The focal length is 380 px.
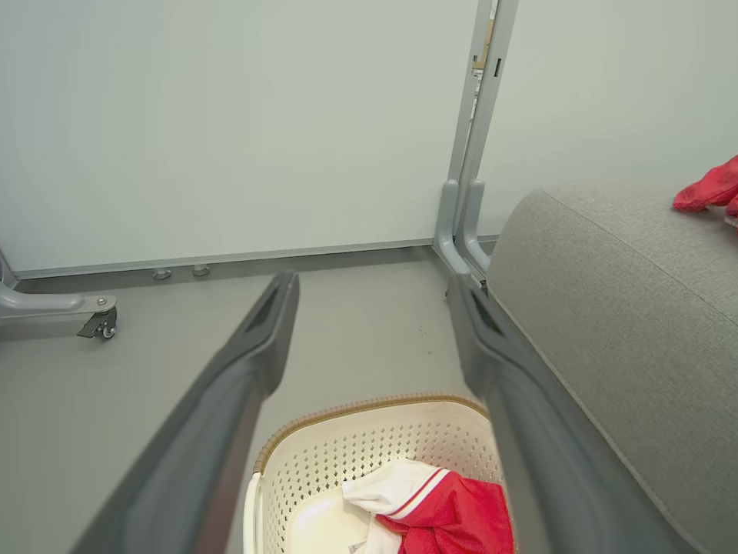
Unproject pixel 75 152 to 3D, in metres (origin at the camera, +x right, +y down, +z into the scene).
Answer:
(-0.529, -0.224, 0.647)

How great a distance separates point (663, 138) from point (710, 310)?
82.6 cm

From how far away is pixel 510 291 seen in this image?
0.676 metres

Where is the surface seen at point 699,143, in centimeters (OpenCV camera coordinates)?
(92.1, -37.1, 101.8)

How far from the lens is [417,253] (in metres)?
1.042

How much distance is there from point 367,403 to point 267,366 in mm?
406

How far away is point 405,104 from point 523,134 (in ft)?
0.998

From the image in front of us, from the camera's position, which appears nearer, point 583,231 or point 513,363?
point 513,363

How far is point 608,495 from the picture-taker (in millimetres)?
54

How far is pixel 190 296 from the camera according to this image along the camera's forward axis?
0.838 meters

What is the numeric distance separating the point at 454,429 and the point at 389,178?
1.797ft

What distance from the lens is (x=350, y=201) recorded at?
852 millimetres

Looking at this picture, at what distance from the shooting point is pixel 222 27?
1.976 feet

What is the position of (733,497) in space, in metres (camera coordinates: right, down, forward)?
(0.352, 0.214, 0.354)

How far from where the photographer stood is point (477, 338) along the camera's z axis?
0.083 meters

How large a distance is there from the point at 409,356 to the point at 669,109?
3.002 ft

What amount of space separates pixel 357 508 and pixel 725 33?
1.286m

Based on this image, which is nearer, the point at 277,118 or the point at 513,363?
the point at 513,363

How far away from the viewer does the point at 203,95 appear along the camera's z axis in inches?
25.71

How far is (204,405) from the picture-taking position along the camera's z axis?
6.5cm

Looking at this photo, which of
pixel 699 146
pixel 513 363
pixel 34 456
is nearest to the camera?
pixel 513 363

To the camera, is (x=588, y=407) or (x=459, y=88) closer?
(x=588, y=407)

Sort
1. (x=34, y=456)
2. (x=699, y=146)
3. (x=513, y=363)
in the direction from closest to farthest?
(x=513, y=363), (x=34, y=456), (x=699, y=146)
